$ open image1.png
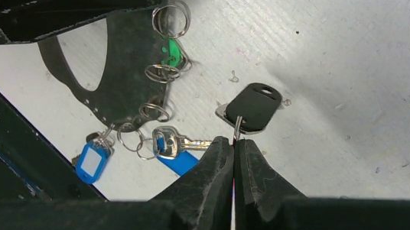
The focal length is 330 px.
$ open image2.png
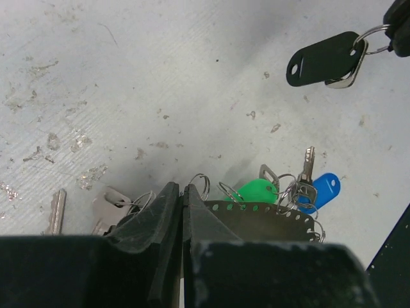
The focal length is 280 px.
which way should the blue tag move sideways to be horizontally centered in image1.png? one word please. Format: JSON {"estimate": "right"}
